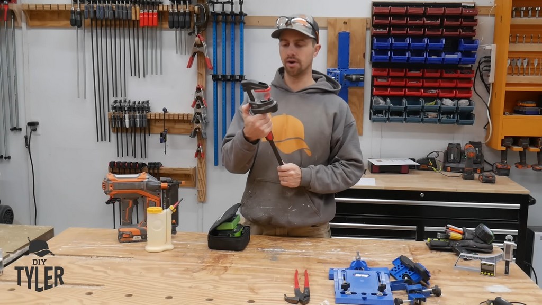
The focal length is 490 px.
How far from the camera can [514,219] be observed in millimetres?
3318

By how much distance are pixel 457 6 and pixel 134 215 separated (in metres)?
3.06

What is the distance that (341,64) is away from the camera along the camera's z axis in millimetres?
3830

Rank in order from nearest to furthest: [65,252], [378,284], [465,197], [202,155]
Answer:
1. [378,284]
2. [65,252]
3. [465,197]
4. [202,155]

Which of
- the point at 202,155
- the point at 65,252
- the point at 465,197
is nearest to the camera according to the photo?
the point at 65,252

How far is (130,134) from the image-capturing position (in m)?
4.03

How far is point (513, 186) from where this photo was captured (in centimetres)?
338

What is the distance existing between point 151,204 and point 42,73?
2.45 m

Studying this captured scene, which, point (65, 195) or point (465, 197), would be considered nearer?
point (465, 197)

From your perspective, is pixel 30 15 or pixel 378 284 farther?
pixel 30 15

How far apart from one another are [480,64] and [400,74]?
649mm

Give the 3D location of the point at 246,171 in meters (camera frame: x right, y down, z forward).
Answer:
(-0.11, 0.08, 2.12)

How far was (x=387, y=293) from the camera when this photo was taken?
1533mm

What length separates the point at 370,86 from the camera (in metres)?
3.92

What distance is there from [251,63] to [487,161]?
2.04 m

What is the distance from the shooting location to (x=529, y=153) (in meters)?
3.91

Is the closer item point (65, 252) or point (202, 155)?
point (65, 252)

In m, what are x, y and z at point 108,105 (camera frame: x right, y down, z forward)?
(-1.32, -0.38, 4.00)

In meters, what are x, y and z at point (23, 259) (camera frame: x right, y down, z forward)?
(-0.92, 0.40, 1.84)

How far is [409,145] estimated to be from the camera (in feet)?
13.0

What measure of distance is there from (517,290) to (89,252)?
5.02ft

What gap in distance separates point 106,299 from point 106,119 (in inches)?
108

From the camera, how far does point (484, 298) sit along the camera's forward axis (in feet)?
5.09
